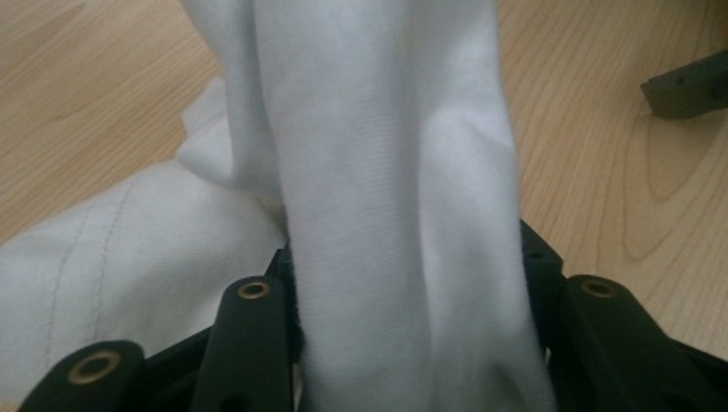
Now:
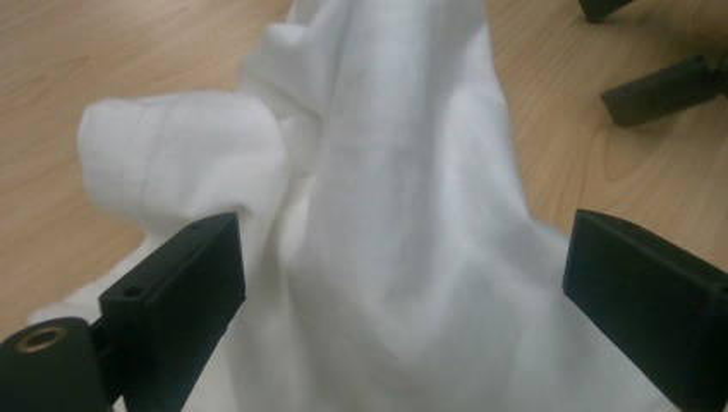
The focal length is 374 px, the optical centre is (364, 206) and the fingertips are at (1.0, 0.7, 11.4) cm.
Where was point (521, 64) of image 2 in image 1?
[528, 41]
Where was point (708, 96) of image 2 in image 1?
out of view
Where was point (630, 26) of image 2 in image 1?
out of view
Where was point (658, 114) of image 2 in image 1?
[717, 108]
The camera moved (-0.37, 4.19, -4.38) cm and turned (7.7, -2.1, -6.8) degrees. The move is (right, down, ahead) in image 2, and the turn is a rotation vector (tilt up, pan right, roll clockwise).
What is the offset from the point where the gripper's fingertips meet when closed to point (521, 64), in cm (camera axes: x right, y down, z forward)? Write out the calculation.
In image 1: (528, 41)
Lens distortion: small
Without the rotation = (528, 41) rotated by (-7.7, 2.1, 6.8) degrees = (552, 116)
Parallax in y = 116 - 64 = 52 px
Pixels from centre = 116 - 206 = -90 px
Depth = (focal length * move down - pixels from centre * move ahead) / parallax = (374 * 4.19 - (-90) * (-4.38)) / 52 = (1567.06 - 394.2) / 52 = 1172.86 / 52 = 22.6 cm
Right of the camera = (x - centre x) * depth / focal length = (521 - 364) * 22.6 / 374 = 9.5 cm
Down from the camera = (y - centre y) * depth / focal length = (64 - 206) * 22.6 / 374 = -8.6 cm
From the fingertips = (right, down, depth) - fingertips = (9.5, -8.6, 22.6) - (1.0, 0.7, 11.4) = (8.5, -9.3, 11.2) cm
Between the fingers? no
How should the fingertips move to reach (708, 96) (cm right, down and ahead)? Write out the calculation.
In image 1: out of view, so can't triangulate
Estimated depth ≈ 16.4 cm
Right of the camera = (x - centre x) * depth / focal length = (708 - 364) * 16.4 / 374 = 15.1 cm
Down from the camera = (y - centre y) * depth / focal length = (96 - 206) * 16.4 / 374 = -4.8 cm
From the fingertips = (right, down, depth) - fingertips = (15.1, -4.8, 16.4) - (1.0, 0.7, 11.4) = (14.1, -5.5, 5.0) cm
Between the fingers? no
